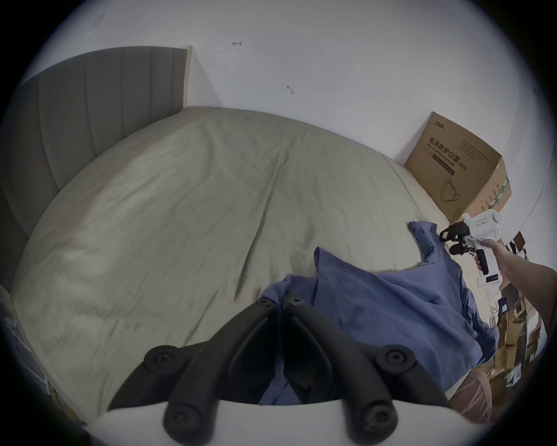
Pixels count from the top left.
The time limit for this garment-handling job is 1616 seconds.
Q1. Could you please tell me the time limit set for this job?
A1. 1616 seconds

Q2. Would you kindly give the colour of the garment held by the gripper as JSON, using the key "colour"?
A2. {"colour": "blue"}

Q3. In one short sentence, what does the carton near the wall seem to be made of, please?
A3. It seems to be made of cardboard.

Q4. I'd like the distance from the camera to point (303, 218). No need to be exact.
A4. 10 inches

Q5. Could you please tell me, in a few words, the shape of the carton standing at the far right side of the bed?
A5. Box-shaped, with flat rectangular sides

